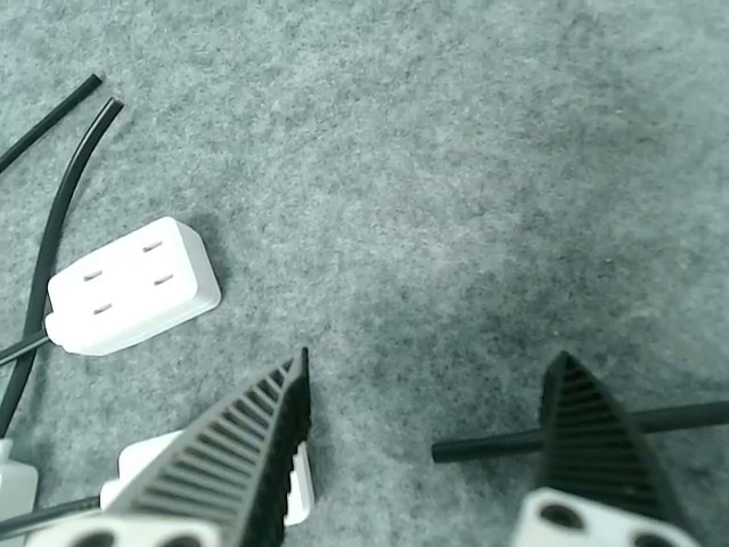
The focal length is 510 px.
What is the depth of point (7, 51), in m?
0.227
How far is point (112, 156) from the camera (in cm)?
20.0
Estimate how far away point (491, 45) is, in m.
0.176
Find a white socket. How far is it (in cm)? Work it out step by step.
Position in the image: (131, 286)
Endpoints: (45, 330), (206, 254)
Apparent span = √((206 − 45)² + (330 − 254)²) = 178 px
Physical span ≈ 5.7 cm
Distance from the camera = focal length × physical span / apparent span = 510 × 5.7 / 178 = 16.3 cm
